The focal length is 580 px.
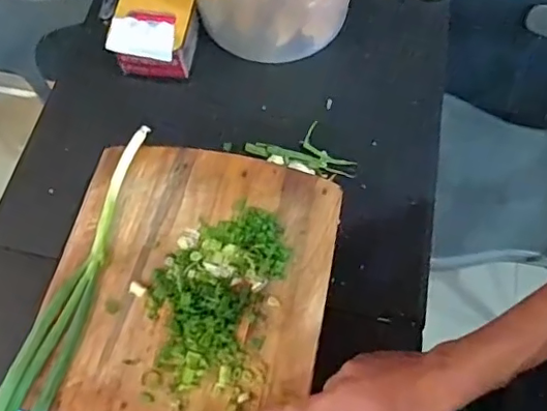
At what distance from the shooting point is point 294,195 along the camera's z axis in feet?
2.137

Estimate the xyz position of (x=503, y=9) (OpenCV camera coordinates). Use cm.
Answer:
(41.9, -35.6, 100.0)

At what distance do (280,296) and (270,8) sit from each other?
40.0 cm

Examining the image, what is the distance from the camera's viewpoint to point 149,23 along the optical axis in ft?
2.692

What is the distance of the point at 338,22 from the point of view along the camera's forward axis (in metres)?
0.858

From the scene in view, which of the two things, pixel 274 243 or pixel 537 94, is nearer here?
pixel 274 243

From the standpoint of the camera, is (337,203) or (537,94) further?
(537,94)

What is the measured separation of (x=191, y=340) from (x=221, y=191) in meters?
0.164

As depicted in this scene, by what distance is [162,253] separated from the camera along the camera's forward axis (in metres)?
0.629

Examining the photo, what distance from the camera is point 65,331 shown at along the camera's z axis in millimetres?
598

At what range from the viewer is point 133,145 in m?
0.661

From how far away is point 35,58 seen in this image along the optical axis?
3.638 ft

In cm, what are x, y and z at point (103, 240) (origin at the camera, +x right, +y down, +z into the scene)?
(-17.8, 3.5, 62.9)

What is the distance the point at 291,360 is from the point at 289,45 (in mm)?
498

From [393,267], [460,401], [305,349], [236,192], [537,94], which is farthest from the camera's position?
[537,94]

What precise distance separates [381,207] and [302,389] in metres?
0.309

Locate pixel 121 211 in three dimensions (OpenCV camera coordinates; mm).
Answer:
(-165, 4, 644)

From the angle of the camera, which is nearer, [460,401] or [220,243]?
[460,401]

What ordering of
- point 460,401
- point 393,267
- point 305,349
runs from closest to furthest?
point 460,401 → point 305,349 → point 393,267

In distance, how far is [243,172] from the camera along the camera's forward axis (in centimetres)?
65.8

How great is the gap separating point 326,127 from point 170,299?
0.365 m

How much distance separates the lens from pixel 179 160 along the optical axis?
0.665 metres

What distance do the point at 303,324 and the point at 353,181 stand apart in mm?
273
